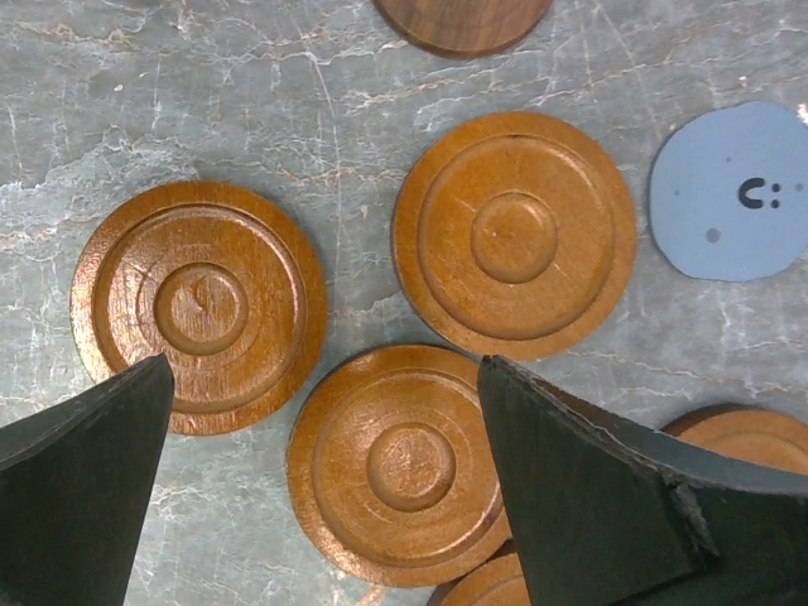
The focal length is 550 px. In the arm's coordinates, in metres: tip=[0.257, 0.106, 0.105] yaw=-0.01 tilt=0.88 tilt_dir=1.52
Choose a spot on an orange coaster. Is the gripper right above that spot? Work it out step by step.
Orange coaster: pixel (393, 482)
Going straight down, the gripper lands at: (315, 341)
Gap right in the picture ≈ 0.036 m
Gap up in the picture ≈ -0.064 m
Picture right, in the arm's axes = (cos(yaw), sin(yaw)) = (cos(-0.01), sin(-0.01)) = (1.000, -0.010)
Picture up, in the arm's axes = (-sin(yaw), cos(yaw)) = (0.010, 1.000)
Move = gap right * picture right + gap up * picture up = 0.036 * (1.000, -0.010) + (-0.064) * (0.010, 1.000) = (0.035, -0.064) m
New position = tip + move = (0.257, 0.106) + (0.035, -0.064) = (0.292, 0.042) m
Length of the move = sqrt(0.035^2 + (-0.064)^2) = 0.073 m
Lined up (within 0.02 m)? 0.073 >= 0.02, so no
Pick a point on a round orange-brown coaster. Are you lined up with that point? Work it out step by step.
Round orange-brown coaster: pixel (460, 28)
Going straight down, the gripper lands at: (315, 341)
Gap right in the picture ≈ 0.064 m
Gap up in the picture ≈ 0.138 m
Picture right, in the arm's axes = (cos(yaw), sin(yaw)) = (cos(-0.01), sin(-0.01)) = (1.000, -0.010)
Picture up, in the arm's axes = (-sin(yaw), cos(yaw)) = (0.010, 1.000)
Move = gap right * picture right + gap up * picture up = 0.064 * (1.000, -0.010) + 0.138 * (0.010, 1.000) = (0.065, 0.137) m
New position = tip + move = (0.257, 0.106) + (0.065, 0.137) = (0.322, 0.243) m
Length of the move = sqrt(0.065^2 + 0.137^2) = 0.152 m
Lined up (within 0.02 m)? 0.152 >= 0.02, so no
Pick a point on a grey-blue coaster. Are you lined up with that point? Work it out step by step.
Grey-blue coaster: pixel (735, 192)
Going straight down, the gripper lands at: (315, 341)
Gap right in the picture ≈ 0.196 m
Gap up in the picture ≈ 0.069 m
Picture right, in the arm's axes = (cos(yaw), sin(yaw)) = (cos(-0.01), sin(-0.01)) = (1.000, -0.010)
Picture up, in the arm's axes = (-sin(yaw), cos(yaw)) = (0.010, 1.000)
Move = gap right * picture right + gap up * picture up = 0.196 * (1.000, -0.010) + 0.069 * (0.010, 1.000) = (0.197, 0.067) m
New position = tip + move = (0.257, 0.106) + (0.197, 0.067) = (0.454, 0.173) m
Length of the move = sqrt(0.197^2 + 0.067^2) = 0.208 m
Lined up (within 0.02 m)? 0.208 >= 0.02, so no
